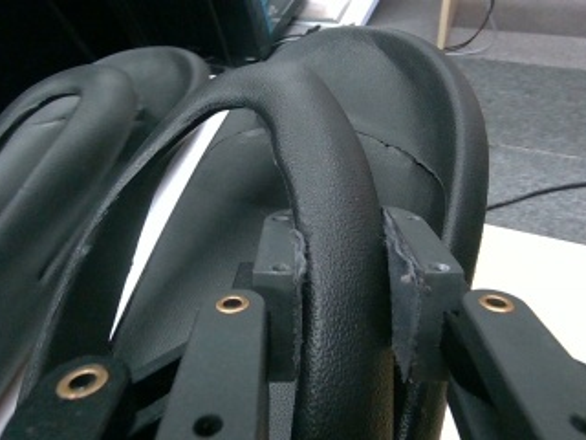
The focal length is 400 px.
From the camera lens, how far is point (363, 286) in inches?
3.40

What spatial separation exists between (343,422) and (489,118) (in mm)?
1344

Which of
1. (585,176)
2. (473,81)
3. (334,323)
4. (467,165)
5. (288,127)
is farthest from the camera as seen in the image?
(473,81)

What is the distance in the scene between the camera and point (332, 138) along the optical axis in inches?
4.10

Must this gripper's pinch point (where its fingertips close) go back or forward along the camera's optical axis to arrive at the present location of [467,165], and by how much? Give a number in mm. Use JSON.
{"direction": "forward", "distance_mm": 20}

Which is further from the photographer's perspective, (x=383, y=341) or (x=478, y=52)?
(x=478, y=52)

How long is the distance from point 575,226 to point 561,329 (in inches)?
34.35

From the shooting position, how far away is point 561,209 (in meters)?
1.02

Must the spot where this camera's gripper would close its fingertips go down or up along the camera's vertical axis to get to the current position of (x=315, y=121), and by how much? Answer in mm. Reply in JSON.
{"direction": "up", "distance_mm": 36}

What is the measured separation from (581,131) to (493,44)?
463 mm

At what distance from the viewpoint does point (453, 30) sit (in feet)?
4.85

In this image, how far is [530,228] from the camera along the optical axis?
3.326 ft

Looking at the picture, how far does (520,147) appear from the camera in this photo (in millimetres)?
1144

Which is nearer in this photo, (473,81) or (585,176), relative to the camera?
(585,176)

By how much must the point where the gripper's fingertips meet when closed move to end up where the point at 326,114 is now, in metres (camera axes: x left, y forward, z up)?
(0.004, 0.001, 0.038)

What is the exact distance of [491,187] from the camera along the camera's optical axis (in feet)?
3.59

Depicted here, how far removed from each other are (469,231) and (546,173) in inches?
46.34

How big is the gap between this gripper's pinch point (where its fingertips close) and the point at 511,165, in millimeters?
1194

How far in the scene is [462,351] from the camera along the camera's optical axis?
66 millimetres

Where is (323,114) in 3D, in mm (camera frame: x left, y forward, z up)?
(-9, 113, 30)

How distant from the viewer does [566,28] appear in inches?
53.64

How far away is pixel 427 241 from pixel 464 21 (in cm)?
172.0

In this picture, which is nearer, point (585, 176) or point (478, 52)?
point (585, 176)

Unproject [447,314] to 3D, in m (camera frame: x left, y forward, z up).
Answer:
(-0.029, 0.073, -0.018)

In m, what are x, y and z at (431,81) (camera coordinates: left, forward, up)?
(-0.061, 0.171, 0.060)

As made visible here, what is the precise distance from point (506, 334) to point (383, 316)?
0.093 ft

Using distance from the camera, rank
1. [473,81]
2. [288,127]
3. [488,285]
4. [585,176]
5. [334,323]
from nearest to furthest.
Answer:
[334,323] < [288,127] < [488,285] < [585,176] < [473,81]
